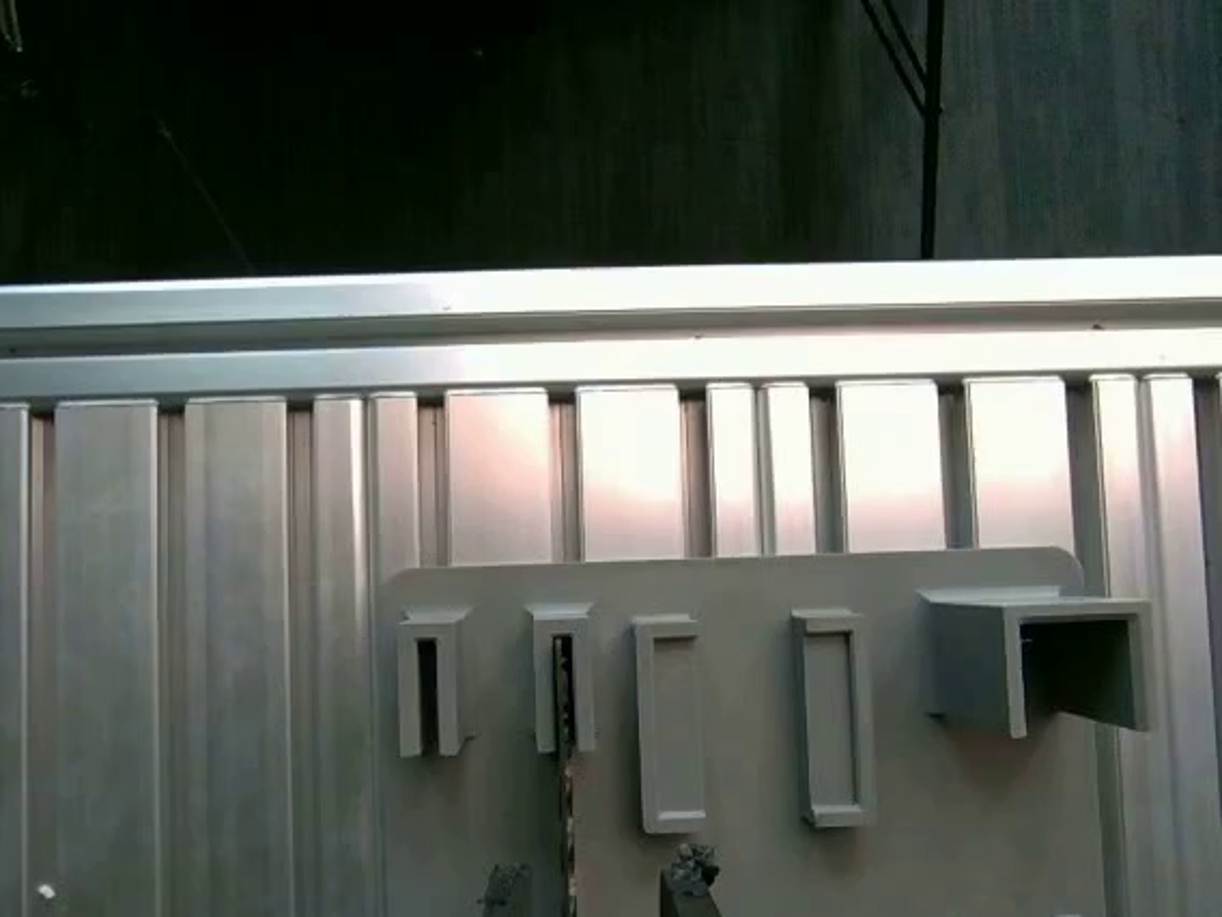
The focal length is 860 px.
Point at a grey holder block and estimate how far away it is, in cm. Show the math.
Pixel: (831, 646)
Opposite edges: (829, 609), (839, 824)
Size in pixels = √((839 - 829)² + (824 - 609)²) = 215 px
Actual size ≈ 5.9 cm
Depth = focal length · actual size / size in pixels = 860 · 5.9 / 215 = 23.6 cm
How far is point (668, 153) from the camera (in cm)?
111.0
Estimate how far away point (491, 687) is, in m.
0.248
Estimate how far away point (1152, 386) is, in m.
0.261
